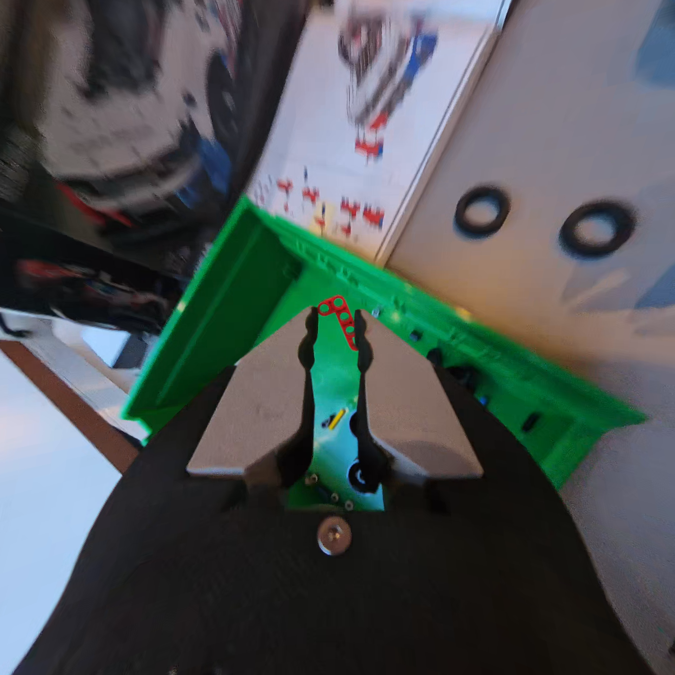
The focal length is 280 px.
The spot at pixel (143,168) sits 25.6cm from the camera.
Seen from the camera, the spot at pixel (353,169) lies at a depth of 28.8cm.
The camera is separated from the spot at pixel (203,438) by 7.1cm.
